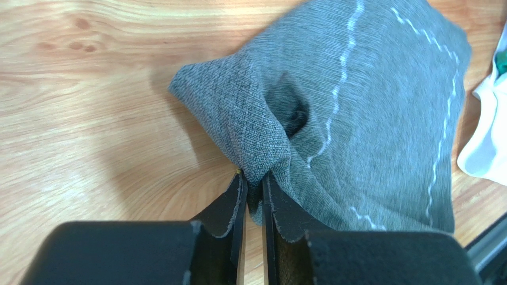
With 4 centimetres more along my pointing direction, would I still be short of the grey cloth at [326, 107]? yes
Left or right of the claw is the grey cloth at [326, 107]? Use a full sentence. For alignment with the grey cloth at [326, 107], the direction of travel is right.
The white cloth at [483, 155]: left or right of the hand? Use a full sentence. To grasp the white cloth at [483, 155], the jaws have to slide right.
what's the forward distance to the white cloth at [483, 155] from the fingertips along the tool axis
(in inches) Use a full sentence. The approach-axis offset between the TCP and the white cloth at [483, 155] is 3.7 inches.
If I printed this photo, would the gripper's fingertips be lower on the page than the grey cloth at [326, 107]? Yes.
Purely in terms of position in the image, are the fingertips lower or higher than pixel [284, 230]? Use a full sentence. The fingertips are higher in the image.
